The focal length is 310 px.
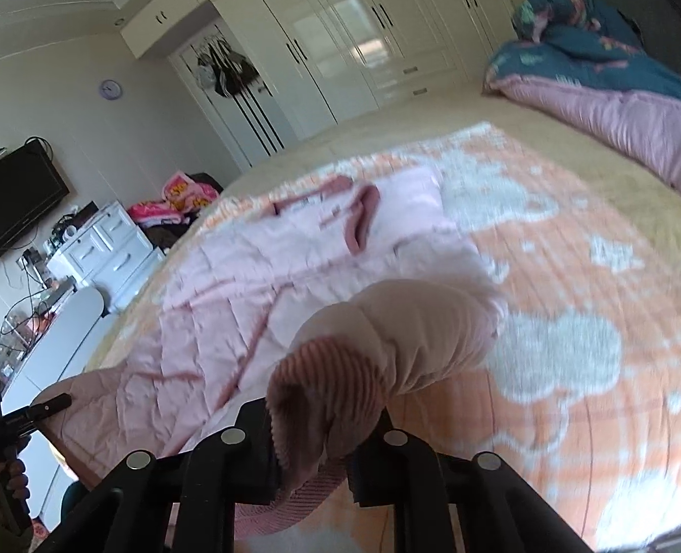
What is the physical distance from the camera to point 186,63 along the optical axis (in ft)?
8.397

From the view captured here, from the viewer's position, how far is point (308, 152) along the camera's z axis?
129.1 centimetres

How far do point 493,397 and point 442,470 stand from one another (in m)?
0.168

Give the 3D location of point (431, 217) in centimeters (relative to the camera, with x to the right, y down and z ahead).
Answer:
(11.3, -7.3, 37.0)

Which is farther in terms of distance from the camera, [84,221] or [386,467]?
[84,221]

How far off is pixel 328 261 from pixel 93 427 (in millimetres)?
364

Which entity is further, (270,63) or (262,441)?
(270,63)

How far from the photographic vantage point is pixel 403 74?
216.1cm

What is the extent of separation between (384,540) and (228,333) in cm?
31.1

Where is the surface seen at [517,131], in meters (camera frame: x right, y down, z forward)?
(0.437, -0.359, 0.610)

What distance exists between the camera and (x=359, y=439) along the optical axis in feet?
0.240

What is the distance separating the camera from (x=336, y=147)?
3.729ft

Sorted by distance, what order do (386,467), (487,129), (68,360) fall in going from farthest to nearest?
(68,360), (487,129), (386,467)

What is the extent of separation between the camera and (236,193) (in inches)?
49.69

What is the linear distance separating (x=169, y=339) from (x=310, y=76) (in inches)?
101.30

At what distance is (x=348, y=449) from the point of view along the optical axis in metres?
0.072

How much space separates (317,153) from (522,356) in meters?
1.153

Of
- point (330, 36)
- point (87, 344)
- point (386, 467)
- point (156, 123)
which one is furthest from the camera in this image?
point (156, 123)

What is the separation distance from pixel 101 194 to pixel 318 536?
2347 millimetres

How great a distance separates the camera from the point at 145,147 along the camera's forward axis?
2119mm

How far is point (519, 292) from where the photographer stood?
26.5 centimetres

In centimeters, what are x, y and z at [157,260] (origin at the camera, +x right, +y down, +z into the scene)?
(-110.9, -11.4, 165.8)

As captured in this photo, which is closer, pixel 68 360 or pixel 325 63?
pixel 68 360
